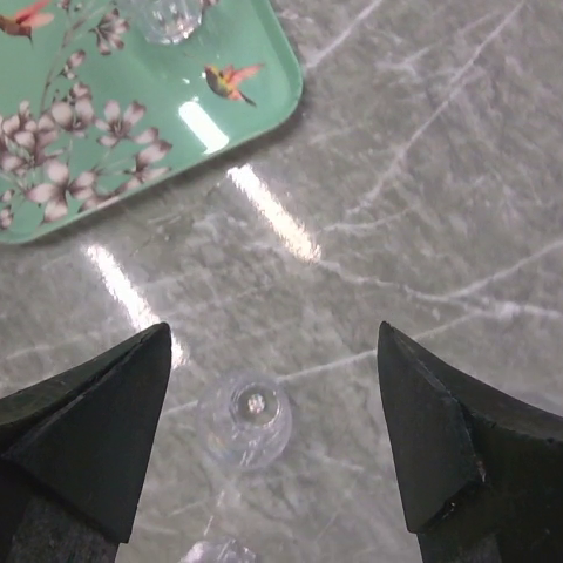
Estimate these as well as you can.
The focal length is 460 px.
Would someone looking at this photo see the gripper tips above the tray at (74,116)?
No
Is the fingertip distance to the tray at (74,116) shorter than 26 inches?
Yes
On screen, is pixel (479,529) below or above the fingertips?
Below
